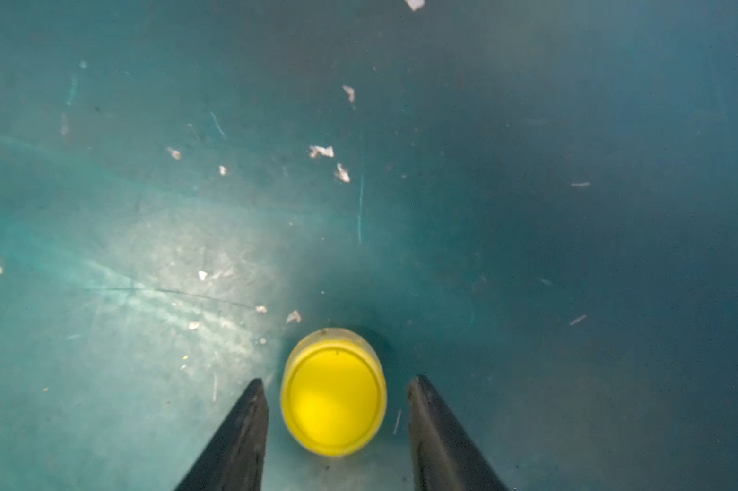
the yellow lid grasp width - 3.2 cm.
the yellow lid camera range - 9.5 cm.
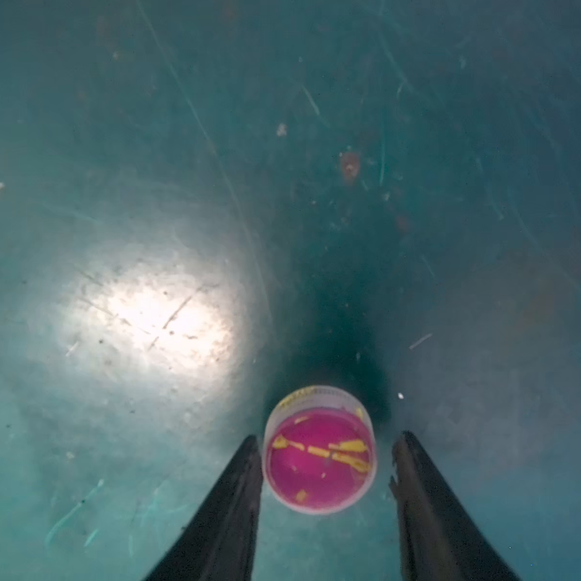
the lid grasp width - 2.9 cm.
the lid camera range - 8.4 cm.
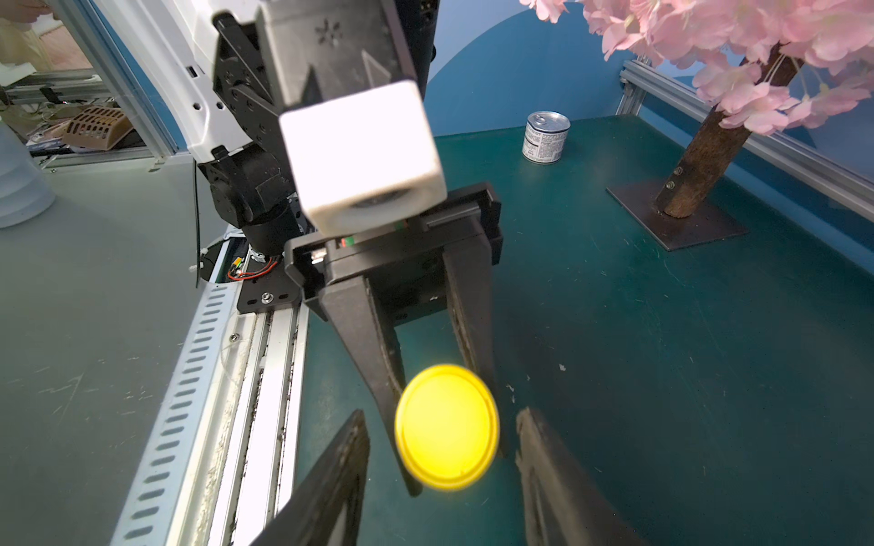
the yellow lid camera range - 9.5 cm.
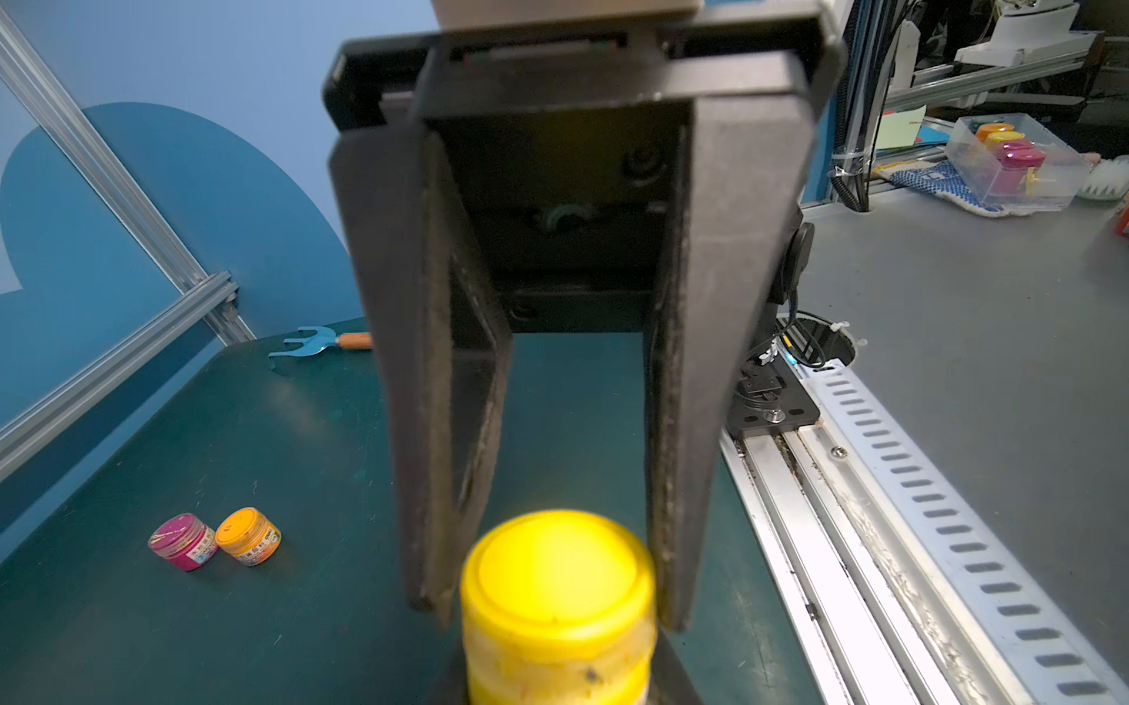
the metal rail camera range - 26.2 cm.
